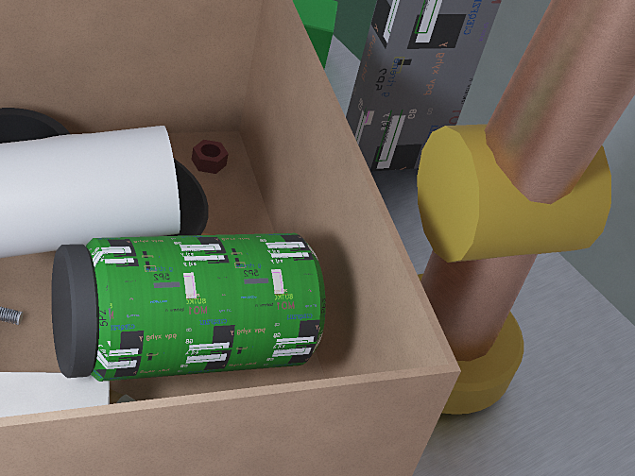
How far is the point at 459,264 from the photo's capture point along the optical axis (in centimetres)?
67.5

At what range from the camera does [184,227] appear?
76.3cm

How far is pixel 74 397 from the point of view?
0.61 meters

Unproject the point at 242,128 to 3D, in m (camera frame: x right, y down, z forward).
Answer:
(-0.065, -0.095, 0.903)

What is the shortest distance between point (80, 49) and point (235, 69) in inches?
5.05

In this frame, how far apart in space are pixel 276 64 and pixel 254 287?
0.829ft

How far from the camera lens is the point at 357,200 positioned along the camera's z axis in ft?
2.15

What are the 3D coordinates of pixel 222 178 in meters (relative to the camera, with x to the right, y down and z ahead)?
(-0.079, -0.049, 0.866)

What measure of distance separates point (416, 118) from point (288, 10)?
0.567 ft

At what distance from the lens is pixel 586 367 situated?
0.80 metres

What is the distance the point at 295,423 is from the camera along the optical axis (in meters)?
0.54

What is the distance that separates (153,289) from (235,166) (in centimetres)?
31.2

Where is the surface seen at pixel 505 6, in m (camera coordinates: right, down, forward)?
(0.219, -0.271, 1.212)

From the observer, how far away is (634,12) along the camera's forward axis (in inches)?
19.97

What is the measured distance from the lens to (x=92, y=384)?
24.29 inches

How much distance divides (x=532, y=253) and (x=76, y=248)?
280mm

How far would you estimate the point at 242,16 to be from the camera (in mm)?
828

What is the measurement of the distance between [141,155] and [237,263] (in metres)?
0.10
